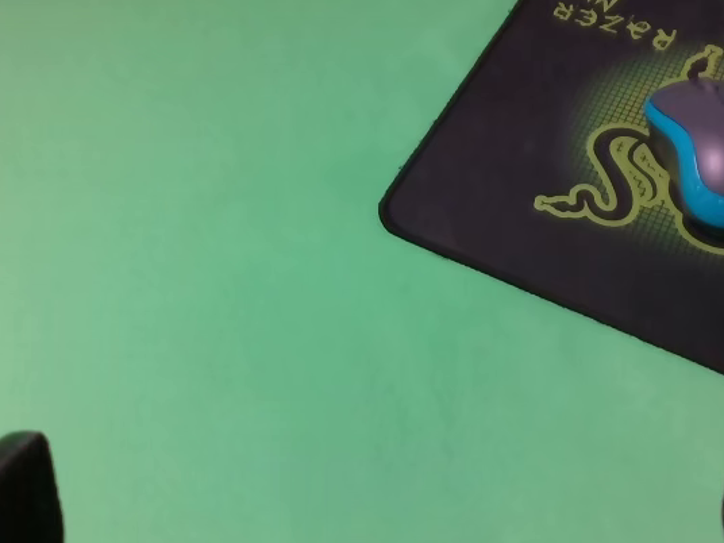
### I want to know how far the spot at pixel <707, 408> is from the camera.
roughly 36.7 cm

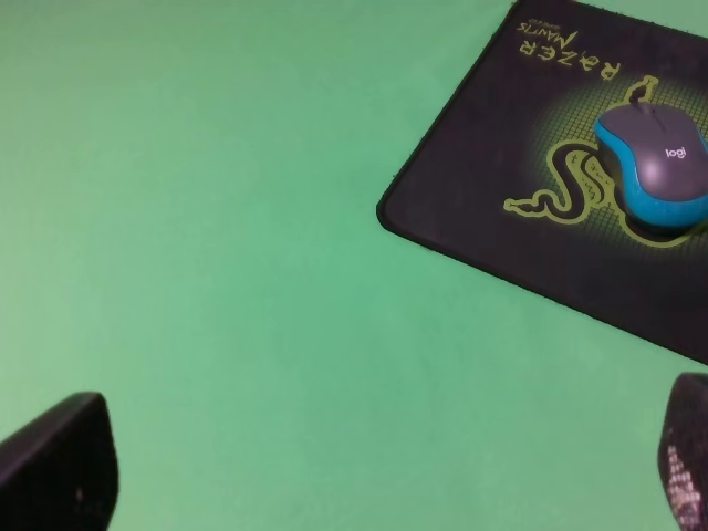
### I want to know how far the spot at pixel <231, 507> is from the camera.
roughly 34.6 cm

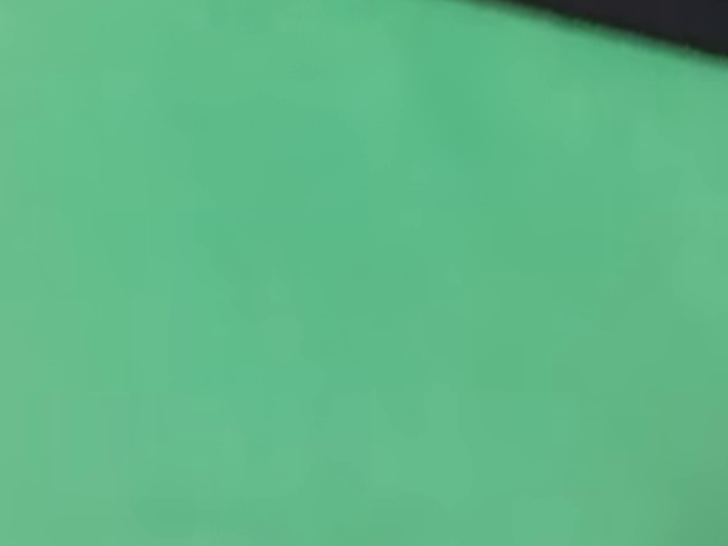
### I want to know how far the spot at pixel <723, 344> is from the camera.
roughly 39.5 cm

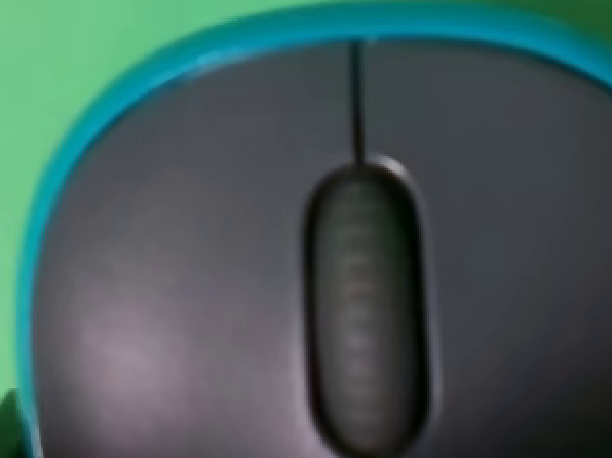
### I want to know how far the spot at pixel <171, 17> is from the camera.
roughly 16.9 cm

